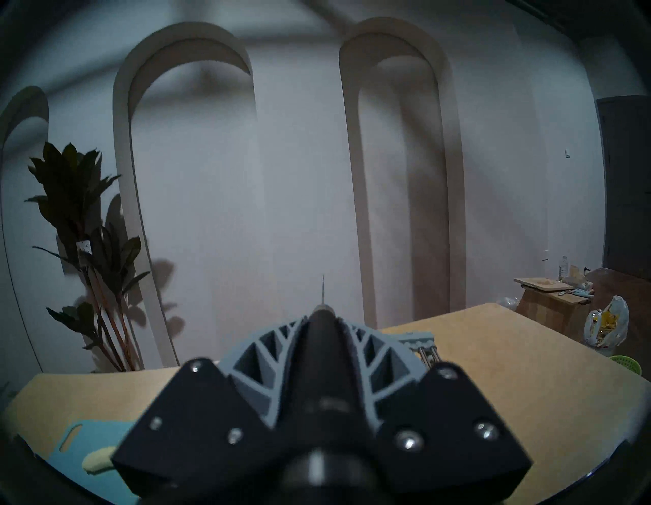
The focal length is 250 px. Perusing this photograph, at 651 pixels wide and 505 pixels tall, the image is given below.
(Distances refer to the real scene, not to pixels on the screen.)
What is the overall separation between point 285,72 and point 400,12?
36.44 inches

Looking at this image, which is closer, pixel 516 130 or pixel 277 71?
pixel 277 71

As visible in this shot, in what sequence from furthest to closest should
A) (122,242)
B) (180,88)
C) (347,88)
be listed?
(347,88)
(180,88)
(122,242)

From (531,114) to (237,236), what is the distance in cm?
244.5

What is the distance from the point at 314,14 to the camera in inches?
48.87

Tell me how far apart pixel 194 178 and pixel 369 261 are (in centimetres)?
126.2

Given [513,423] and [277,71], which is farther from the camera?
[277,71]

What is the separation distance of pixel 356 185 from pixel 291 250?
0.637 meters

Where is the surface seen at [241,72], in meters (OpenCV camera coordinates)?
(-0.497, -1.111, 1.389)

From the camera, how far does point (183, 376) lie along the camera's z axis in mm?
71

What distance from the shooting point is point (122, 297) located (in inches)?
50.09

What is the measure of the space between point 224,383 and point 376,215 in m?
1.721

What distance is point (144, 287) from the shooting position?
4.459 feet

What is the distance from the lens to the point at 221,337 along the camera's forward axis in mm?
1647

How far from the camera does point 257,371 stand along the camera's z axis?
81 mm

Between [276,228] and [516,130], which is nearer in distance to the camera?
[276,228]

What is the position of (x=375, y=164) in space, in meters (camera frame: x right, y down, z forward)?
(0.367, -0.604, 1.657)

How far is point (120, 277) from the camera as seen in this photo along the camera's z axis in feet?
3.903

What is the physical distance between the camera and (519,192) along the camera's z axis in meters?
1.708

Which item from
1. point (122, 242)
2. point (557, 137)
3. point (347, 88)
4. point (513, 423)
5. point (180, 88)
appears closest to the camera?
point (513, 423)

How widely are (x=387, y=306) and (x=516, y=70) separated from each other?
2.171 m

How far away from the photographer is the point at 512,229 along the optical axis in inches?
68.74

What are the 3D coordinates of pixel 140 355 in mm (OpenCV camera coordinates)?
(-1112, 629, 1362)
